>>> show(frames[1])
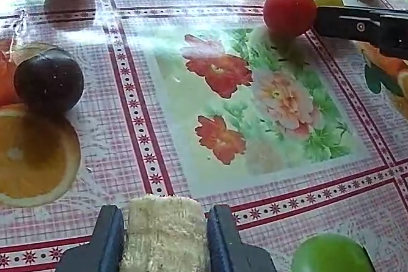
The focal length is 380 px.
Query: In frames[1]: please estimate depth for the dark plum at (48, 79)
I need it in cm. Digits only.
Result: 13.9
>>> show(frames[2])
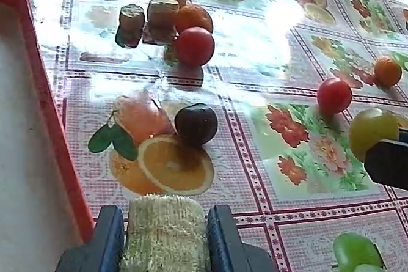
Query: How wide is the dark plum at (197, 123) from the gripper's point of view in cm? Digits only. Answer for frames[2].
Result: 2.8
